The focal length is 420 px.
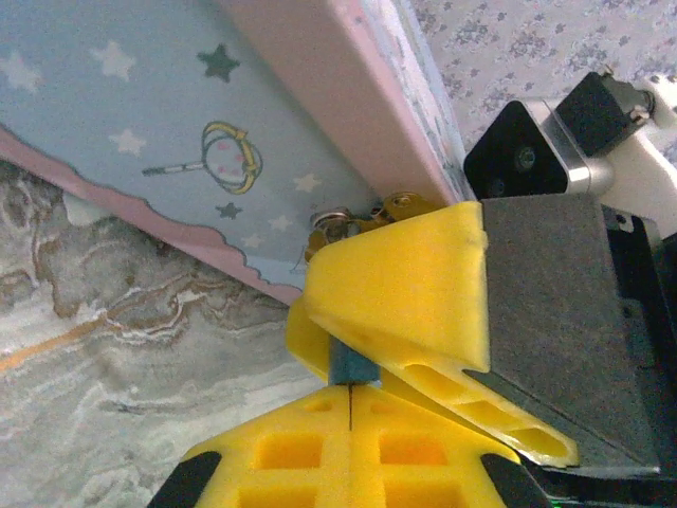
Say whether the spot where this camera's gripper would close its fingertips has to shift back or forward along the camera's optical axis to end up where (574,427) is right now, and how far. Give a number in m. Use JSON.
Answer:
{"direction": "back", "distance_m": 0.022}

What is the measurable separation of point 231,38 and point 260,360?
0.105 meters

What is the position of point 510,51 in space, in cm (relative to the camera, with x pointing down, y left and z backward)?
(-31.4, -25.8, -63.6)

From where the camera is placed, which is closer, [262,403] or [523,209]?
[523,209]

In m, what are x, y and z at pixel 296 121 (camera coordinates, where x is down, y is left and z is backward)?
(-0.026, 0.009, -0.082)

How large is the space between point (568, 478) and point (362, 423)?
6.8 centimetres

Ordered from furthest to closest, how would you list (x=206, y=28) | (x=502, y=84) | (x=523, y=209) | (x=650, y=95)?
1. (x=502, y=84)
2. (x=650, y=95)
3. (x=523, y=209)
4. (x=206, y=28)

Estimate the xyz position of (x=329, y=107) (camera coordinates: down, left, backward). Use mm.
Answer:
(-27, 3, -77)

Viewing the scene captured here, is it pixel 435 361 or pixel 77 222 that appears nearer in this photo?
pixel 435 361

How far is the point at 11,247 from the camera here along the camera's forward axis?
0.292 ft

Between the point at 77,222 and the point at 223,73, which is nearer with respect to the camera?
the point at 223,73

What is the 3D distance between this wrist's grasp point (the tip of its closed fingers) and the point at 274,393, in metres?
0.059

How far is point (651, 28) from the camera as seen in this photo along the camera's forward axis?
1.845ft

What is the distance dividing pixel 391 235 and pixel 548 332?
0.117ft

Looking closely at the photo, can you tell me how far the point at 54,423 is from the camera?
8.5cm

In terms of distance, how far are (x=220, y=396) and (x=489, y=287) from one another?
0.087 m

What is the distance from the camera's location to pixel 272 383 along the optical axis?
0.145 meters

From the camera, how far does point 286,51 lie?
0.067 m

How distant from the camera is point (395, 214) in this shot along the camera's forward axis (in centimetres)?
10.3

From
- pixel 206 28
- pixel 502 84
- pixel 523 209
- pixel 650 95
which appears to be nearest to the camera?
pixel 206 28

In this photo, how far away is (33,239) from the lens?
0.306ft

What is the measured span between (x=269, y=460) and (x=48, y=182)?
0.278 feet

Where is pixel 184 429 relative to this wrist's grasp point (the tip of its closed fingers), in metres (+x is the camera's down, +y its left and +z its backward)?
(0.012, 0.044, -0.017)

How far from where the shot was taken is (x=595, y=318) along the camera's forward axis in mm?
79

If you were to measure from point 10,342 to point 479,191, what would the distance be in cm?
15.4

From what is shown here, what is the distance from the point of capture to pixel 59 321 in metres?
0.092

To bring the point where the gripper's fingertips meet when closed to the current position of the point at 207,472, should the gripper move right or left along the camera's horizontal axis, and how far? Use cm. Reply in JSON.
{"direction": "left", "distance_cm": 2.1}
